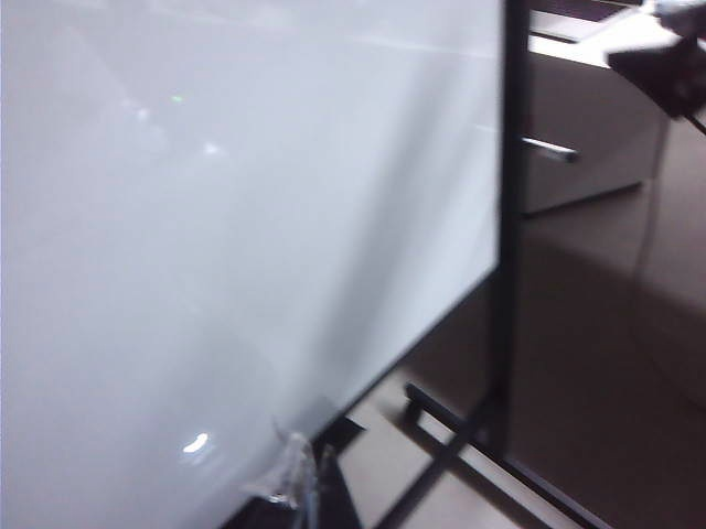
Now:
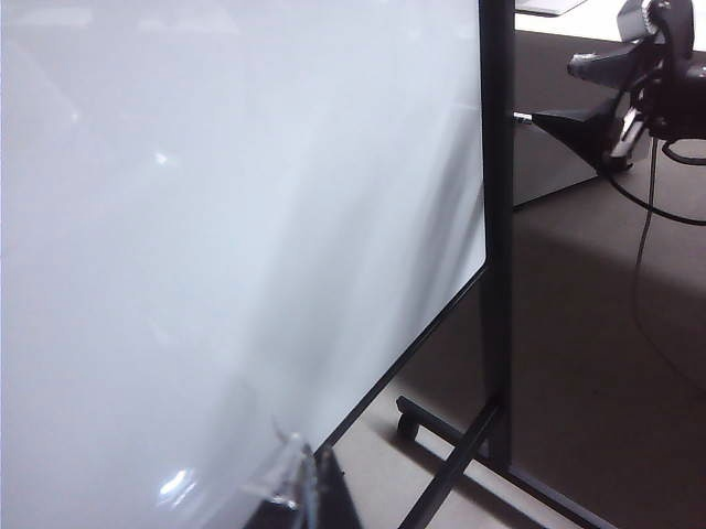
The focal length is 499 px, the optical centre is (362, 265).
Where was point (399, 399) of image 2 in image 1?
[408, 386]
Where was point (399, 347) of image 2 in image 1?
[416, 331]
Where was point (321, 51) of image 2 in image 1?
[378, 90]
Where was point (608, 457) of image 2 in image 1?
[597, 454]
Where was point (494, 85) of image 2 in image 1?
[512, 115]
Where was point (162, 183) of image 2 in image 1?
[259, 186]
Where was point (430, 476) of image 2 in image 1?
[430, 459]
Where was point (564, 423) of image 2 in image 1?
[558, 420]
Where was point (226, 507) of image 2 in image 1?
[272, 444]
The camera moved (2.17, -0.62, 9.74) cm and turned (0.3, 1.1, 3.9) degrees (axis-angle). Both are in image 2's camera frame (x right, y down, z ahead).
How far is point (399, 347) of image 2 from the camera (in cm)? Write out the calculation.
Match in image 1: (416, 331)
Lens distortion: small
With the camera's turn undone = (416, 331) rotated by (-0.3, -1.1, -3.9) degrees = (411, 330)
Disparity in y = 330 - 347 = -17 px
Pixels from centre = 330 - 265 = 65 px
Depth = (focal length * move down - pixels from centre * move ahead) / disparity = (499 * (-0.62) - 65 * 9.74) / (-17) = (-309.38 - 633.1) / (-17) = -942.48 / (-17) = 55.4 cm
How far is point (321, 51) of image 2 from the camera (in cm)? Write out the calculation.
Match in image 1: (378, 90)
Lens distortion: small
With the camera's turn undone = (378, 90) rotated by (-0.3, -1.1, -3.9) degrees = (357, 93)
Disparity in y = 93 - 51 = 42 px
Pixels from centre = 93 - 265 = -172 px
Depth = (focal length * move down - pixels from centre * move ahead) / disparity = (499 * (-0.62) - (-172) * 9.74) / 42 = (-309.38 - (-1675.28)) / 42 = 1365.9 / 42 = 32.5 cm
